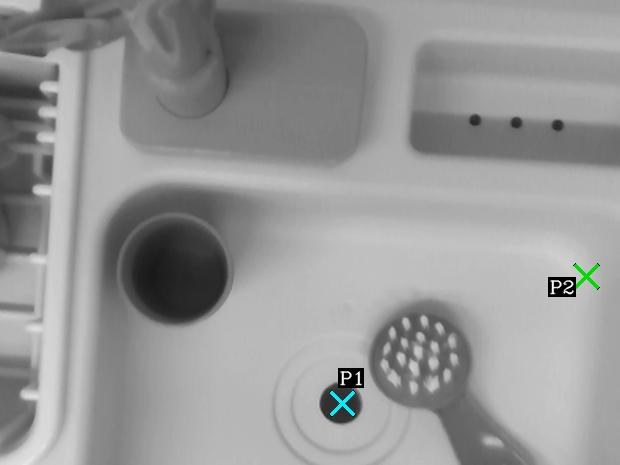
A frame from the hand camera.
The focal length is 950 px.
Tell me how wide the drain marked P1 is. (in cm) 1.7cm
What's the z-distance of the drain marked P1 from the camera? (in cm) 41.2cm
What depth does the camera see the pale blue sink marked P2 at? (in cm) 39.8cm
